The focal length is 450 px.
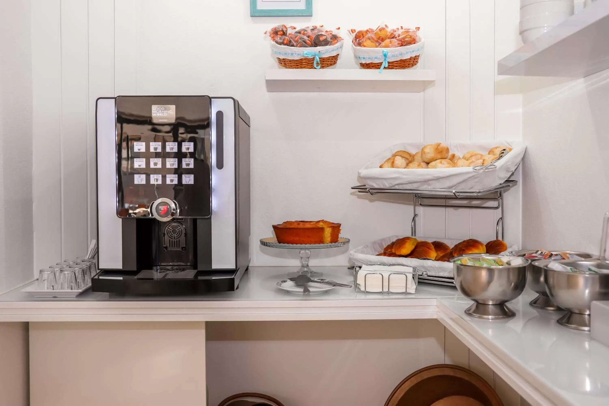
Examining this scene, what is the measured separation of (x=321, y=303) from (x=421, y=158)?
1.94 feet

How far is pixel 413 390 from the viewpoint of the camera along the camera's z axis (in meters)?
1.48

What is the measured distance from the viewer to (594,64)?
1.06 metres

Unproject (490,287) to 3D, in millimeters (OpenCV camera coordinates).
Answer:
(399, 183, 967)

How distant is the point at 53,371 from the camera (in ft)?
3.93

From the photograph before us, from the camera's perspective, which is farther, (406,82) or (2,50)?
(406,82)

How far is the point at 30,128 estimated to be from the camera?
1.43 metres

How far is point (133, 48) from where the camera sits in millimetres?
1584

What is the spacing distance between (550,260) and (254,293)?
0.73m

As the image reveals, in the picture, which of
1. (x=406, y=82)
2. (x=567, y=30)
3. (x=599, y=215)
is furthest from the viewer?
(x=406, y=82)

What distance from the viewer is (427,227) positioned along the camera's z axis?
1638mm

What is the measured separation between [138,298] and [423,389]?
95 cm

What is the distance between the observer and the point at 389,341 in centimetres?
166

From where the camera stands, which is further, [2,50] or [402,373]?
[402,373]

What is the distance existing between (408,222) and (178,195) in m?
0.87

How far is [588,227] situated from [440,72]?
0.73 m

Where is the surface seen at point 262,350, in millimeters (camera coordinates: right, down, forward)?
(-153, 542, 1647)

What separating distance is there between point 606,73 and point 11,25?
63.3 inches

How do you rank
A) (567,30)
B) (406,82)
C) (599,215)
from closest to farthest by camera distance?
(567,30) < (599,215) < (406,82)

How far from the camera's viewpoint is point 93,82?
1547 millimetres

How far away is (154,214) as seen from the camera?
1.13 metres

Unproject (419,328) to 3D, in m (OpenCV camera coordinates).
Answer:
(0.43, 0.46, 1.67)

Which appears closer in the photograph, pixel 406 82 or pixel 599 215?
pixel 599 215
